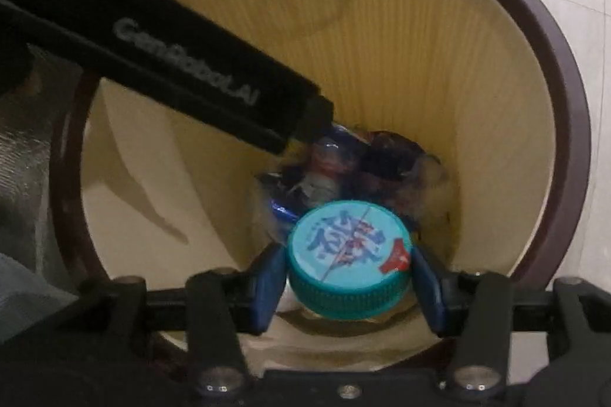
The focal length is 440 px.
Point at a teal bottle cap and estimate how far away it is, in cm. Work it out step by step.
Pixel: (348, 250)
Edges: (288, 260), (410, 260)
Apparent size = 410 - 288 = 122 px
Actual size: about 3.7 cm
Distance = focal length * actual size / apparent size = 440 * 3.7 / 122 = 13.3 cm
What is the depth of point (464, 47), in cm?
25.4
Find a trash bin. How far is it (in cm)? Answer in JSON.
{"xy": [425, 41], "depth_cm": 28.0}
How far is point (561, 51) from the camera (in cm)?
18.4
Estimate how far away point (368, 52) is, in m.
0.317
